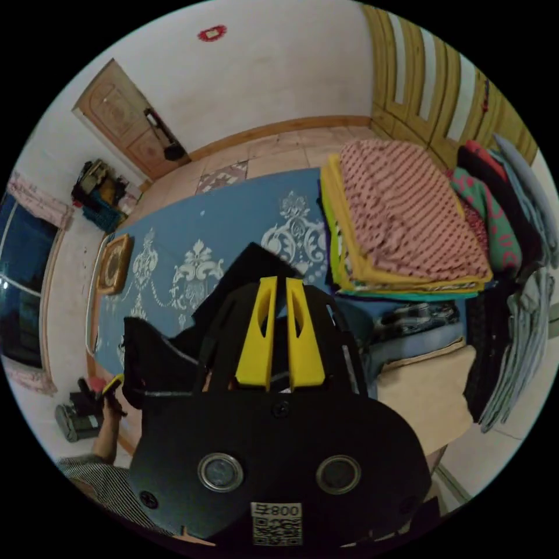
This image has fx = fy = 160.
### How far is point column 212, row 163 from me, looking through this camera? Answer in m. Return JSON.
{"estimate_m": 1.381}

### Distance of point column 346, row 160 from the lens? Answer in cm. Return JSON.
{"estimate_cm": 23.1}

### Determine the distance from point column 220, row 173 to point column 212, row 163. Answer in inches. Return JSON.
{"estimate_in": 12.1}

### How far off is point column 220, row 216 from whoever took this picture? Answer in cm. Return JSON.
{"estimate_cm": 51.6}

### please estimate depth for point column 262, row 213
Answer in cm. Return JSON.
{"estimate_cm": 47.8}

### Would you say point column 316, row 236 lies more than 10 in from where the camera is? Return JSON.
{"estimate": true}

